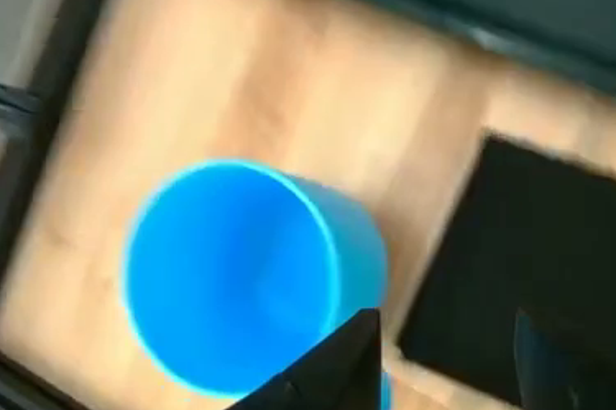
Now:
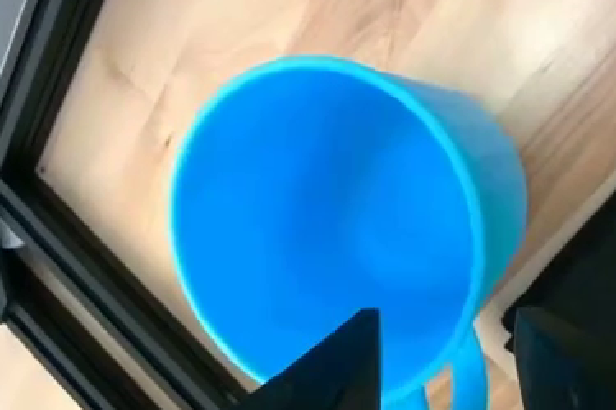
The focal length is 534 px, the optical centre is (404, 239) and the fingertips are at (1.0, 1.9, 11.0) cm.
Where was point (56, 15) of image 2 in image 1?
out of view
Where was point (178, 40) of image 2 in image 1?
[109, 202]
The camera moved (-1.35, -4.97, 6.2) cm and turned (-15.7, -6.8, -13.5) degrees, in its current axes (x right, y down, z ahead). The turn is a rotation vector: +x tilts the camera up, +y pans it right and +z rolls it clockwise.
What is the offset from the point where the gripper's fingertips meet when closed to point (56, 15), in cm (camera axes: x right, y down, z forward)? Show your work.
Match in image 1: out of view, so can't triangulate
Estimated depth ≈ 23.6 cm
Right of the camera ≈ -15.6 cm
Down from the camera ≈ -10.0 cm
Offset = (right, down, depth) - fingertips = (-15.6, -10.0, 23.6) - (1.0, 1.9, 11.0) = (-16.6, -11.9, 12.6) cm
Would closing now pinch that exact spot? no
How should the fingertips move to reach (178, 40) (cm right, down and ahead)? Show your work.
Match in image 1: (109, 202)
Lens distortion: small
With the camera's turn undone = (109, 202) rotated by (15.7, 6.8, 13.5) degrees = (202, -8)
Disparity in y = -8 - 40 = -48 px
Pixels from centre = -8 - 239 = -247 px
Depth = (focal length · move down - pixels from centre · move ahead) / disparity = (534 · (-4.97) - (-247) · 6.2) / (-48) = (-2653.98 - (-1531.4)) / (-48) = -1122.58 / (-48) = 23.4 cm
Right of the camera ≈ -10.0 cm
Down from the camera ≈ -8.8 cm
Offset = (right, down, depth) - fingertips = (-10.0, -8.8, 23.4) - (1.0, 1.9, 11.0) = (-11.0, -10.7, 12.4) cm
Would closing now pinch that exact spot? no
